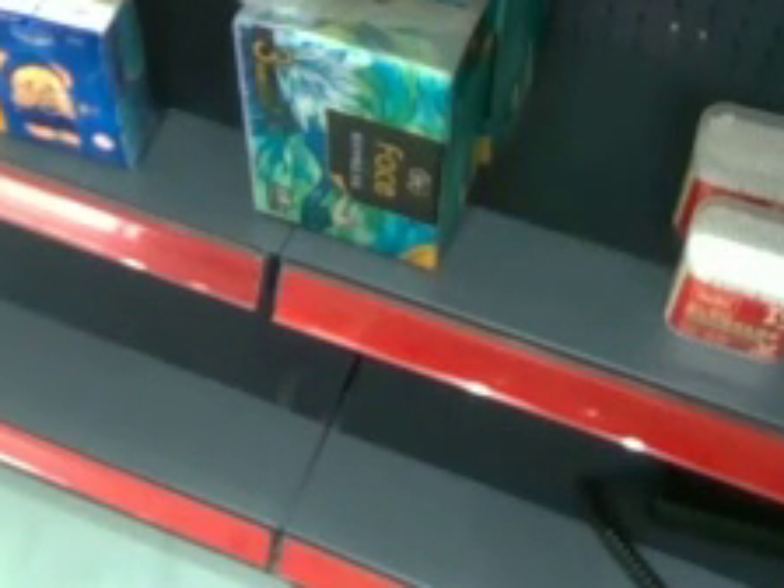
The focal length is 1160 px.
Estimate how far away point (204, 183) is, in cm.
77.5
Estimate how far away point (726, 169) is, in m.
0.705
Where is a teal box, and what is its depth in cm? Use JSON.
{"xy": [362, 57], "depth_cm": 61.8}
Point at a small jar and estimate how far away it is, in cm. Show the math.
Position in the image: (750, 285)
Edges: (732, 352), (774, 211)
Size in pixels = √((774 − 732)² + (352 − 211)²) = 147 px
Real size ≈ 8.9 cm
Distance from the camera = focal length × real size / size in pixels = 1160 × 8.9 / 147 = 70.2 cm
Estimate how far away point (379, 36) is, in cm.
61.8
